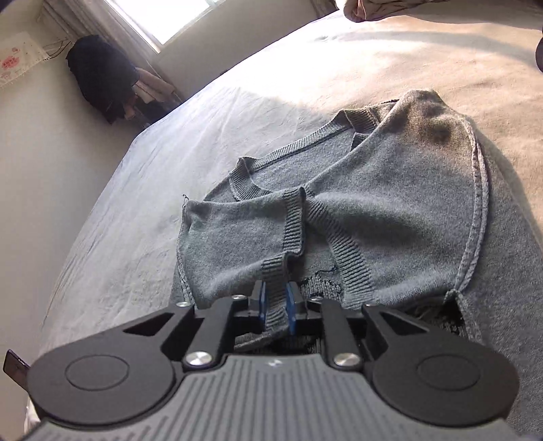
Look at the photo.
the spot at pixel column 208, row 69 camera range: 194 centimeters
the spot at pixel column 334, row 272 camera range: 17 centimeters
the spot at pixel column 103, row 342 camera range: 5 centimeters
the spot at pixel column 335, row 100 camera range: 31 centimeters
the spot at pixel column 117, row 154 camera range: 191 centimeters
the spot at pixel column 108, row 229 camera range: 61 centimeters
